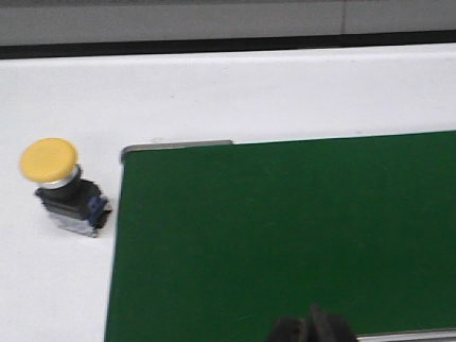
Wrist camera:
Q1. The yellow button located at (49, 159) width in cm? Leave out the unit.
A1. 3.6

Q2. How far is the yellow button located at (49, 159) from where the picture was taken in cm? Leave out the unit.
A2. 35.5

